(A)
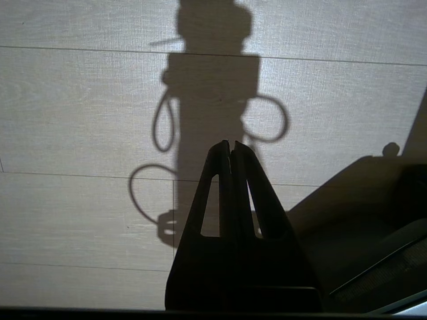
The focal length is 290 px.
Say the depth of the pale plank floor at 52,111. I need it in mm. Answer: Roughly 433 millimetres from the viewpoint.
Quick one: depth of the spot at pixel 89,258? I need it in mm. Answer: The depth is 543 millimetres.
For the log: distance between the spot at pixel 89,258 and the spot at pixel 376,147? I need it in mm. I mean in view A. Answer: Close to 541 millimetres.
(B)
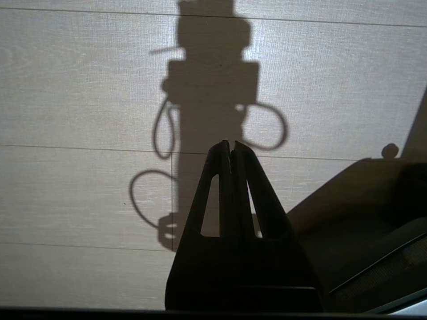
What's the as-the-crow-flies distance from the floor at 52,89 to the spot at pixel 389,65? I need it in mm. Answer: Looks like 485 millimetres.
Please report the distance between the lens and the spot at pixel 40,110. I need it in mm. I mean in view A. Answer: It's roughly 432 millimetres from the lens.
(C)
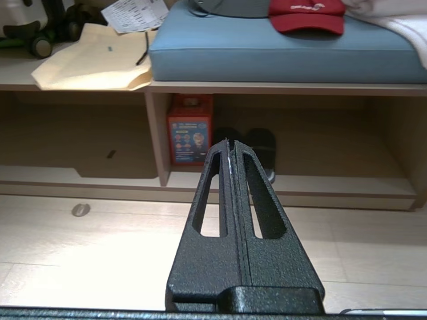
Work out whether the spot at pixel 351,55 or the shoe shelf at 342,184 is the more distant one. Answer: My answer is the shoe shelf at 342,184.
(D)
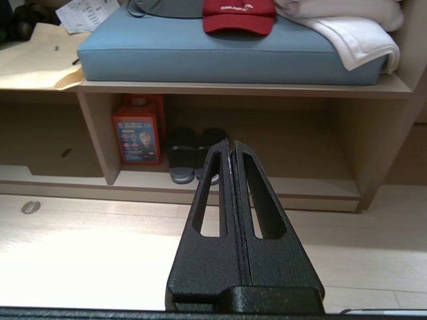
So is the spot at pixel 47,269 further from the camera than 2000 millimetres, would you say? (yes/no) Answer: No
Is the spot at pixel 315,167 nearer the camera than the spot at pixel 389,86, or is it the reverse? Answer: It's the spot at pixel 389,86.
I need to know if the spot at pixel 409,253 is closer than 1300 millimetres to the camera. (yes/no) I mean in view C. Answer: Yes
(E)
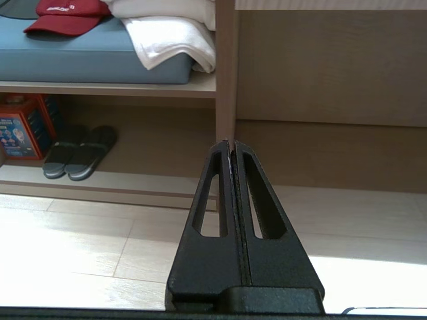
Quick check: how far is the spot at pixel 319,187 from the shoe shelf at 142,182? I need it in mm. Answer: Straight line: 600 millimetres.
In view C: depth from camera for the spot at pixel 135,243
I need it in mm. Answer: It's about 858 millimetres away.
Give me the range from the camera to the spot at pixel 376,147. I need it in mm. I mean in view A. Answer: Approximately 460 millimetres.
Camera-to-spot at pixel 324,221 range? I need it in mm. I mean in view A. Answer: The spot at pixel 324,221 sits about 510 millimetres away.
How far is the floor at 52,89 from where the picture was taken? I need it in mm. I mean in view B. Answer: Somewhere near 421 millimetres.
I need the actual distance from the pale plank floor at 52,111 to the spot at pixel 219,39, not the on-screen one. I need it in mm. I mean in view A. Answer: About 271 millimetres apart.
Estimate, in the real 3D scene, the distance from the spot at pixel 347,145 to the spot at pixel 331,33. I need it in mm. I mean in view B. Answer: The distance is about 168 millimetres.
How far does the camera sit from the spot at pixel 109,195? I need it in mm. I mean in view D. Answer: 969 millimetres.
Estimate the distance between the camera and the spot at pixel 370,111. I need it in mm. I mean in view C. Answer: Close to 1206 millimetres.
